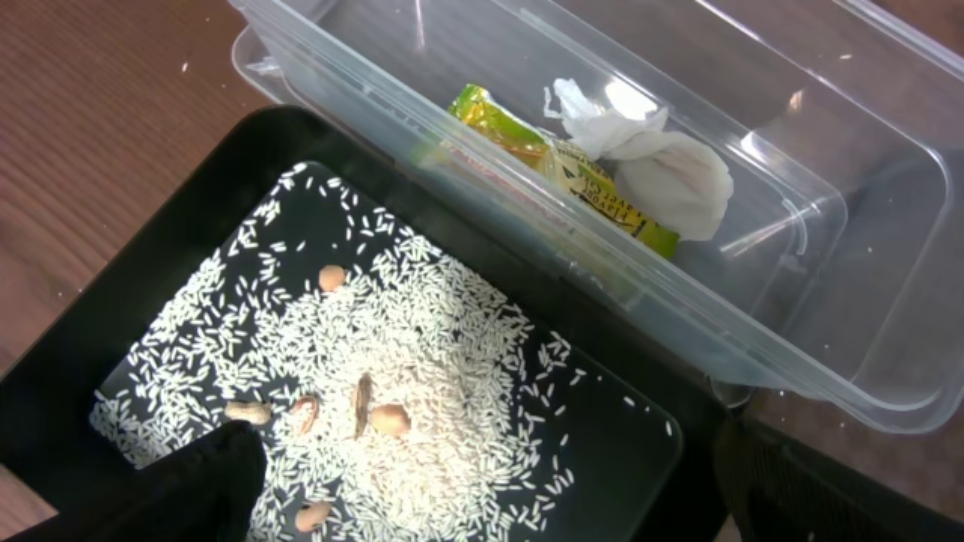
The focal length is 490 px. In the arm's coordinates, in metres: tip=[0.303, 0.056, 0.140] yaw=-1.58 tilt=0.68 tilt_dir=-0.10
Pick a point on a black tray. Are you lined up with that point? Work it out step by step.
Black tray: at (54, 453)
Spot straight below the gripper: (459, 407)
Gap right in the image ≈ -0.175 m
Gap up in the image ≈ -0.020 m
Image right, in the arm's axes = (cos(yaw), sin(yaw)) = (cos(-1.58), sin(-1.58)) = (-0.009, -1.000)
Image up, in the arm's axes = (-sin(yaw), cos(yaw)) = (1.000, -0.009)
Move = gap right × image right + gap up × image up = -0.175 × (-0.009, -1.000) + (-0.020) × (1.000, -0.009) = (-0.018, 0.175) m
Goal = tip + move = (0.303, 0.056) + (-0.018, 0.175) = (0.285, 0.231) m
Length of the move = √((-0.018)² + 0.175²) = 0.176 m
Lined up (within 0.02 m)? 0.176 ≥ 0.02, so no
